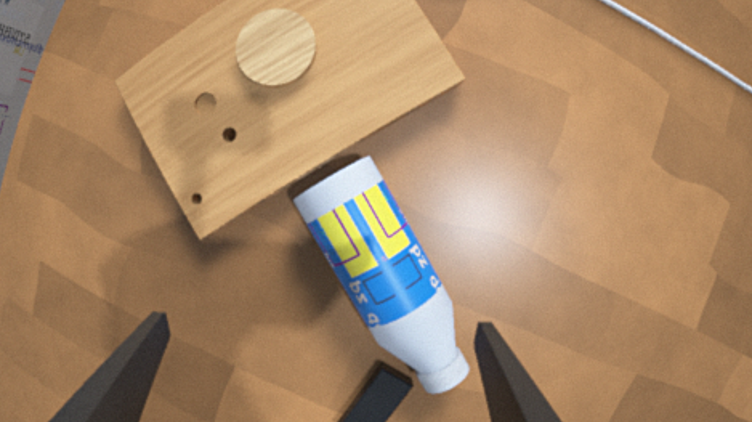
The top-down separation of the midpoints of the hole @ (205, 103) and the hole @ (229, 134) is 2.5 cm.
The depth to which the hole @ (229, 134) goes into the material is 1.2 cm.
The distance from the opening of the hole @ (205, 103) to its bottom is 0.3 cm.
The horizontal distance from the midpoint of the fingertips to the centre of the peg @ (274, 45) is 12.4 cm.
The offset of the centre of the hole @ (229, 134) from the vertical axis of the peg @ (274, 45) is 5.7 cm.
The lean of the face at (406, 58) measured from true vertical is 90 deg.
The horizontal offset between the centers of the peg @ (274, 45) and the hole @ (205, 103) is 5.3 cm.
